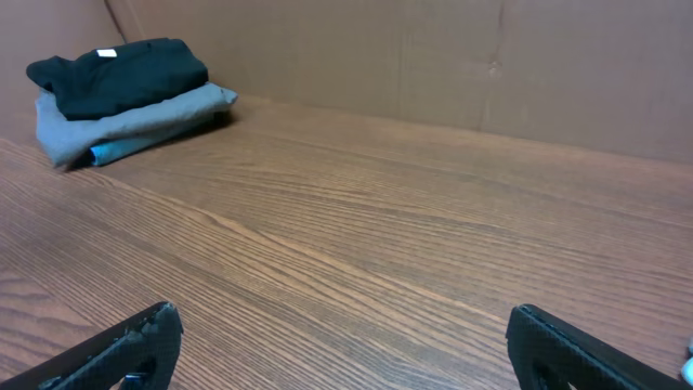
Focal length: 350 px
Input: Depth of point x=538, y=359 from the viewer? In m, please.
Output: 0.081 m.
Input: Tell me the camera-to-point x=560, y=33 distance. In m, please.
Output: 0.475 m.
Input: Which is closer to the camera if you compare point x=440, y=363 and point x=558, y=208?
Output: Point x=440, y=363.
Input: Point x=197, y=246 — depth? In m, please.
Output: 0.377 m.
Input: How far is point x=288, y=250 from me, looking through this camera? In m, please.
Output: 0.367 m.
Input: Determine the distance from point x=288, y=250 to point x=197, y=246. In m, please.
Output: 0.100 m.
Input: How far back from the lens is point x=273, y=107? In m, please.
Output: 0.733 m.
